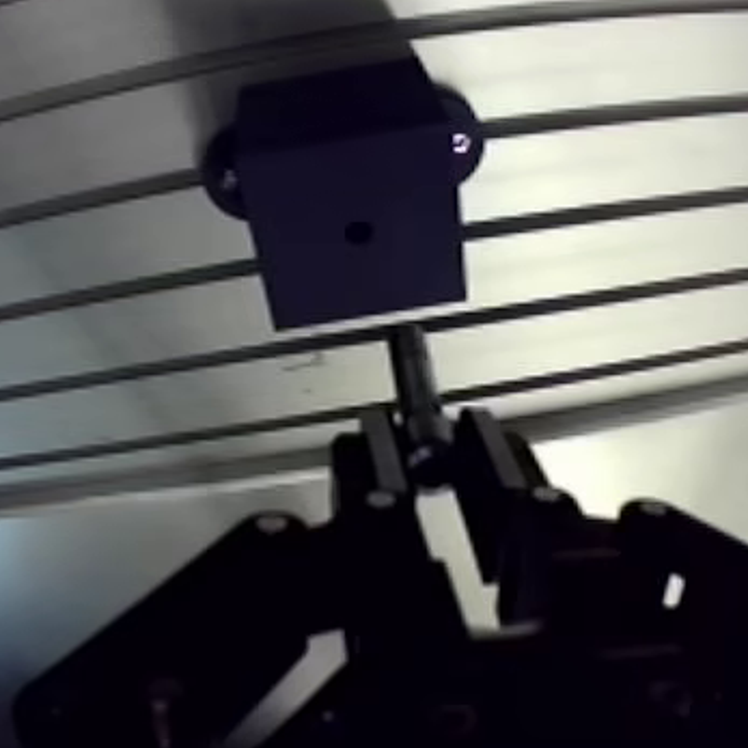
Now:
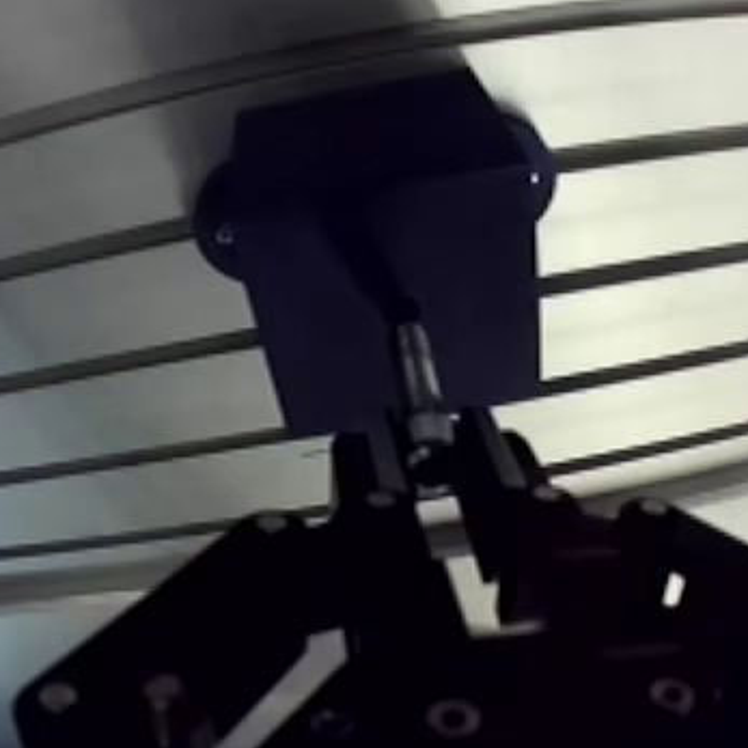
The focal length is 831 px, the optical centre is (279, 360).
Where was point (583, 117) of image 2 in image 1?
[507, 95]
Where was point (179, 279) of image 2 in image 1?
[191, 218]
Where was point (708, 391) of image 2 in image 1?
[624, 325]
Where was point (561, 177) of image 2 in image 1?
[488, 142]
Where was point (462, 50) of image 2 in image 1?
[411, 43]
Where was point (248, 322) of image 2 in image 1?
[250, 253]
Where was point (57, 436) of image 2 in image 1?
[78, 352]
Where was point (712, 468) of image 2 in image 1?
[631, 396]
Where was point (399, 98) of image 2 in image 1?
[362, 79]
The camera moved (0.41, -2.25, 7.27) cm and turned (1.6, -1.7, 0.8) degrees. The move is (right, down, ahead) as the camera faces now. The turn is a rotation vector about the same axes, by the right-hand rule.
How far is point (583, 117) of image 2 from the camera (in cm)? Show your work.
Same point in image 1: (507, 95)
Lens distortion: too large to triangulate
Depth by eye ≈ 24.8 cm
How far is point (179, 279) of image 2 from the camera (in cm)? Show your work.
Same point in image 1: (191, 218)
Lens distortion: small
With the camera's turn undone = (191, 218) rotated by (-1.6, 1.7, -0.8) degrees = (214, 243)
Shift in y = 243 - 279 = -36 px
Pixels from centre = 243 - 360 = -117 px
Depth = (focal length · move down - pixels from centre · move ahead) / shift = (831 · (-2.25) - (-117) · 7.27) / (-36) = (-1869.75 - (-850.59)) / (-36) = -1019.16 / (-36) = 28.3 cm
